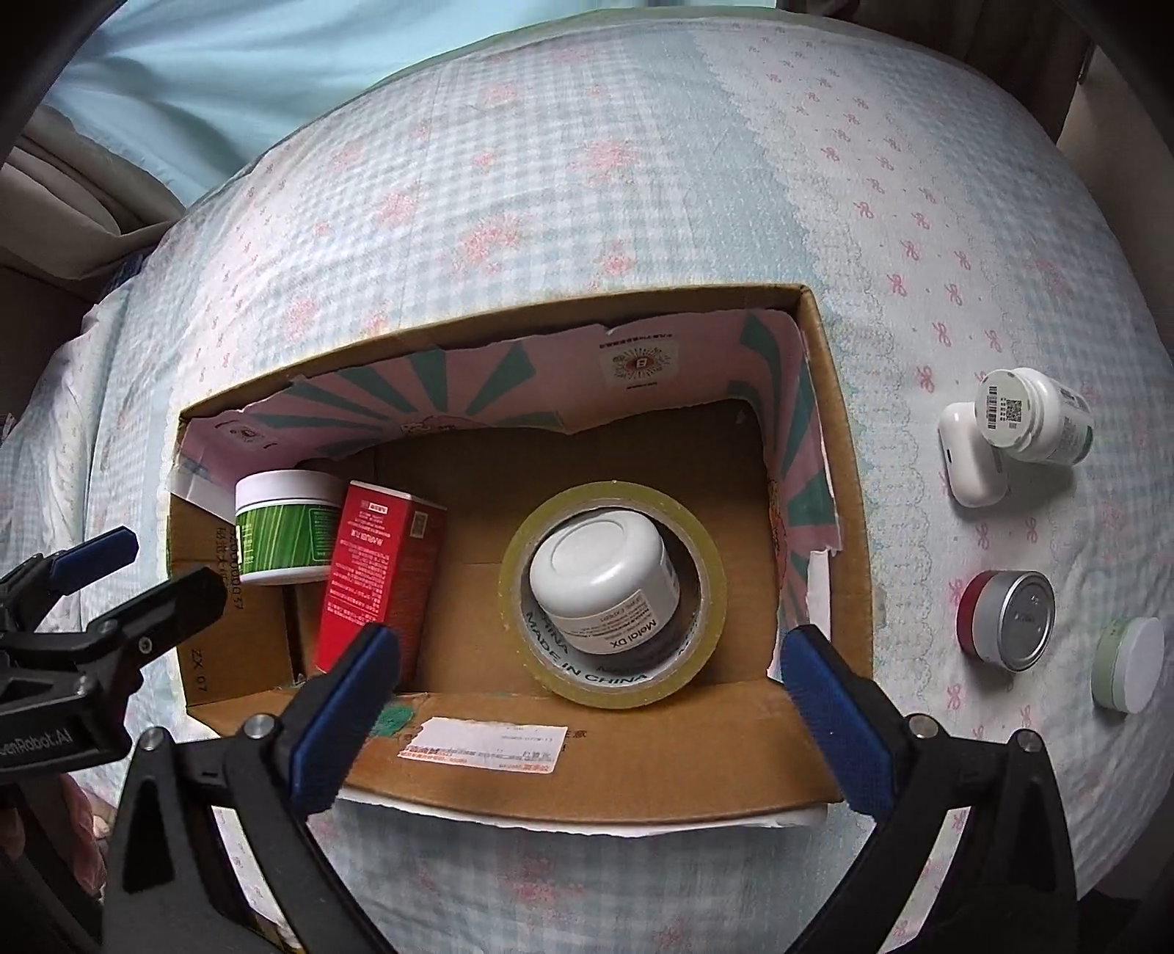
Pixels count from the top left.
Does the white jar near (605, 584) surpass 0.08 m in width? no
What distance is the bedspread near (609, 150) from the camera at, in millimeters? 248
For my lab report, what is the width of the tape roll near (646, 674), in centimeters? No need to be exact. 9
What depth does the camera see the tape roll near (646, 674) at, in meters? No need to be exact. 0.18
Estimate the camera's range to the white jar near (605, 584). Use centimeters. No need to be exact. 16
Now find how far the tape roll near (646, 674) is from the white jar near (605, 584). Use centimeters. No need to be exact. 5
